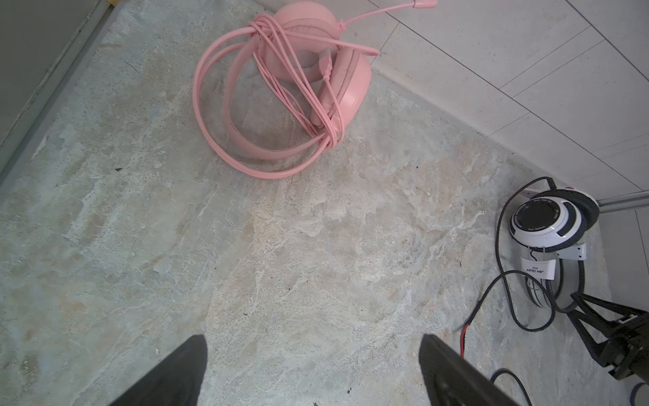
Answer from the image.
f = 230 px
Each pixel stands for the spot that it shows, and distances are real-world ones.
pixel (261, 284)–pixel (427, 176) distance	339 mm
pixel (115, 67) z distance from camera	271 mm
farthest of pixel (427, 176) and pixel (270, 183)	pixel (427, 176)
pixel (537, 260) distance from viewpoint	423 mm
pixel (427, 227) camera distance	393 mm
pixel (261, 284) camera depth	279 mm
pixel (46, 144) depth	233 mm
